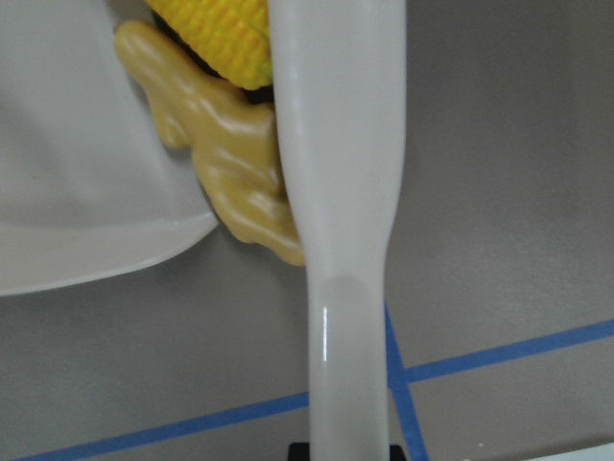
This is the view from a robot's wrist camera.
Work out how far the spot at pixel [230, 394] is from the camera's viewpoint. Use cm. 25.4 cm.
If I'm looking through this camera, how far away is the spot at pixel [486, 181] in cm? 20.7 cm.
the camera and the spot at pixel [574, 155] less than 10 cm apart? No.
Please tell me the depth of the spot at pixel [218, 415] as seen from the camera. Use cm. 25.8 cm.
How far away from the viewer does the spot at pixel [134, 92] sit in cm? 19.5 cm.
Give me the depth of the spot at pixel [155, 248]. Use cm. 20.5 cm.
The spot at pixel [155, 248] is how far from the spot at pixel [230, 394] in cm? 10.2 cm.
